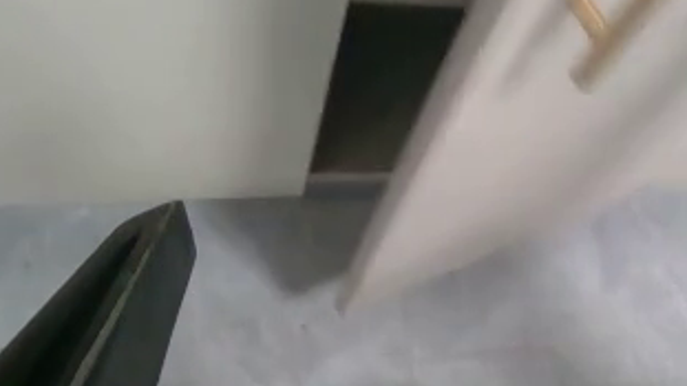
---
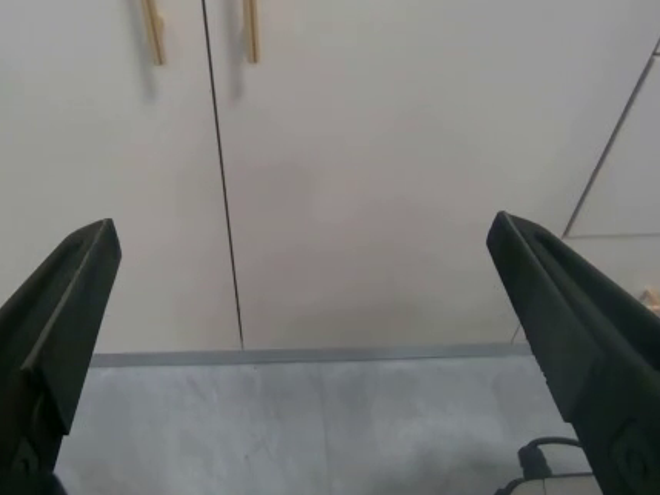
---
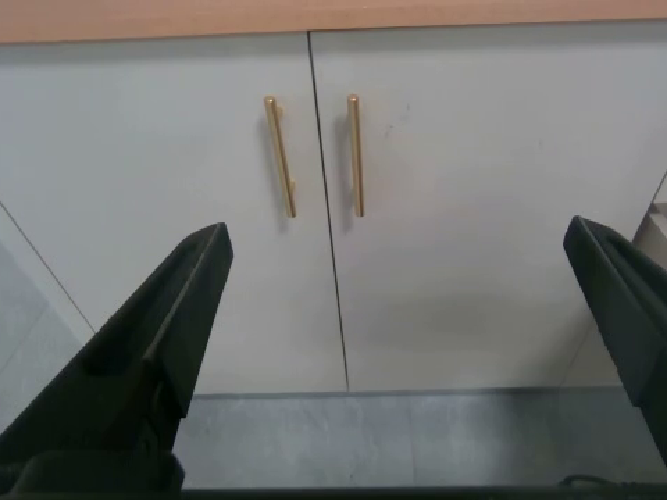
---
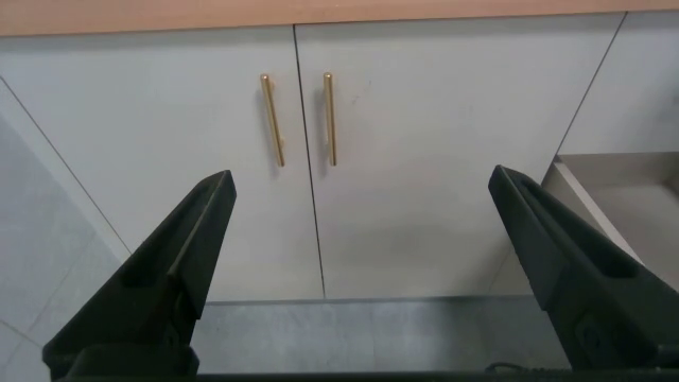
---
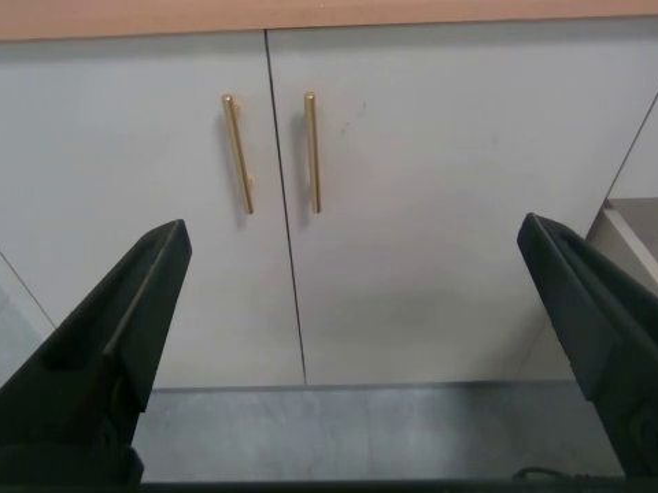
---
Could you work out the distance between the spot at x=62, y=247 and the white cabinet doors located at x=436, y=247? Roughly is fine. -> Roughly 49 cm.
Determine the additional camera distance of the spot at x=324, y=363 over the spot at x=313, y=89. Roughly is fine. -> Roughly 34 cm.
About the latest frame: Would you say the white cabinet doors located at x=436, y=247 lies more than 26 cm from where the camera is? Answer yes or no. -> Yes.
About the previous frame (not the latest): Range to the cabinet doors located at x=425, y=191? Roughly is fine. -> Roughly 59 cm.
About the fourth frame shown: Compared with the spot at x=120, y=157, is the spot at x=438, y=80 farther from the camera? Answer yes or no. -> No.
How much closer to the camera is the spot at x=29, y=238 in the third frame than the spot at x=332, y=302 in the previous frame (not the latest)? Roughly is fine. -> 34 cm.
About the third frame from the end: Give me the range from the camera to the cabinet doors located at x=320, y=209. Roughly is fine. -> Roughly 54 cm.
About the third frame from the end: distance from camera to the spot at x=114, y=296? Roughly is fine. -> Roughly 66 cm.
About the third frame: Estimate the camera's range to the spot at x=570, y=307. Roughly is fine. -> Roughly 65 cm.
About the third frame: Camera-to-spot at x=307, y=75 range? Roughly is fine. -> Roughly 43 cm.
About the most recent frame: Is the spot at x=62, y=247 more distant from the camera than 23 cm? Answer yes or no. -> Yes.
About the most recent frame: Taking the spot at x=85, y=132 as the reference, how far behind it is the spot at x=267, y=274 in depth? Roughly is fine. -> Roughly 16 cm.
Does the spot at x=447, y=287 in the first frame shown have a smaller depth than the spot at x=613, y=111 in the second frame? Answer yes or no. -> No.
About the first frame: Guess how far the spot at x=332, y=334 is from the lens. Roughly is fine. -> Roughly 81 cm.
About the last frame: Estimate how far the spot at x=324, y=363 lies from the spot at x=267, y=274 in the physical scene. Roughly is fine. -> Roughly 24 cm.
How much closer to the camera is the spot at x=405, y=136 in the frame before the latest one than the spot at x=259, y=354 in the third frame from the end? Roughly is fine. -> 23 cm.
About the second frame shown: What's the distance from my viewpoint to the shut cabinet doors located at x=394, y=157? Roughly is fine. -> Roughly 52 cm.
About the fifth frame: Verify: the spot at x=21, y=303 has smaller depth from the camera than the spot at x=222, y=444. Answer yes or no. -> Yes.
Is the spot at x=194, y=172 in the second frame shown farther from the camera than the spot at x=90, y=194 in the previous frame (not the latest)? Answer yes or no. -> No.
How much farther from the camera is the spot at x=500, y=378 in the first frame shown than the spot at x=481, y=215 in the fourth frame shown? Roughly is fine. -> 18 cm.
